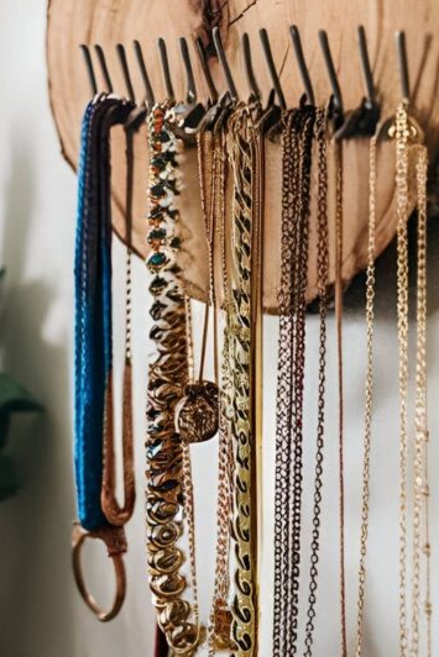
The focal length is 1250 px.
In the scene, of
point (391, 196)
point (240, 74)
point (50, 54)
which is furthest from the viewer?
point (50, 54)

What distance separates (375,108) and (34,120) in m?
0.68

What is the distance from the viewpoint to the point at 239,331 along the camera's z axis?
0.82 metres

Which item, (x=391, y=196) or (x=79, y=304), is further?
(x=79, y=304)

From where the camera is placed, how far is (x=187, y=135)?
0.88m

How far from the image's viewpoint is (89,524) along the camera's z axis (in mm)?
1020

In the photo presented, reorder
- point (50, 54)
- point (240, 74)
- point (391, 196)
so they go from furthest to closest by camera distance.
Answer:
point (50, 54) → point (240, 74) → point (391, 196)

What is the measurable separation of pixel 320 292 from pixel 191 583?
0.36 m

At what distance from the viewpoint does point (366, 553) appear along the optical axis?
858 mm

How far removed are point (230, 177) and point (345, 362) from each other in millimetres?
153

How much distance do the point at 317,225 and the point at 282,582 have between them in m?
0.23

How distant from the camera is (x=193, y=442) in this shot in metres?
0.90

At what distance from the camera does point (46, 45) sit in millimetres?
1178

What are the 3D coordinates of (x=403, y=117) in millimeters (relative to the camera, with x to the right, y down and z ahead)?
(103, -118, 695)

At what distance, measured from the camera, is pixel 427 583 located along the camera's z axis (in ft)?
2.47

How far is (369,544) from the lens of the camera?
86 centimetres

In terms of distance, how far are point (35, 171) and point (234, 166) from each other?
0.56 meters

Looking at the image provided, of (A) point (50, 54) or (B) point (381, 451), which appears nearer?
(B) point (381, 451)

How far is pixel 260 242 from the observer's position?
2.69ft

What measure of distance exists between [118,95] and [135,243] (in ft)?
0.41

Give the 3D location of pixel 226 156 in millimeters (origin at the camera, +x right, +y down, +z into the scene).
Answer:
(5, -120, 868)

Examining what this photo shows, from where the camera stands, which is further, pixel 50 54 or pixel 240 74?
pixel 50 54

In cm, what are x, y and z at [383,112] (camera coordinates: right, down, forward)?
(10, -13, 73)
